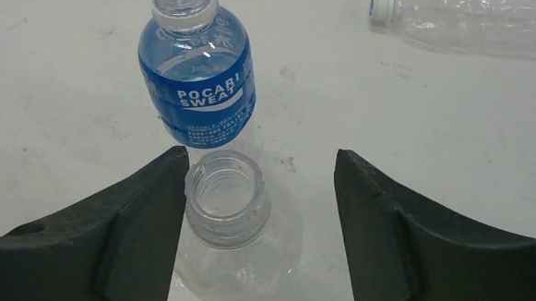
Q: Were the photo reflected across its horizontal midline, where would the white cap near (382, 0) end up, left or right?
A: right
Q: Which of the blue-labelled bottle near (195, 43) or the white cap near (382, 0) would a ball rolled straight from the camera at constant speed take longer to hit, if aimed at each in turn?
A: the white cap
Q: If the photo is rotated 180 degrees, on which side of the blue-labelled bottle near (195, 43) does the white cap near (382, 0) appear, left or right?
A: left
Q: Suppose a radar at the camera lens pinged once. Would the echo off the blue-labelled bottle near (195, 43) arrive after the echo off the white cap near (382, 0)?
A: no
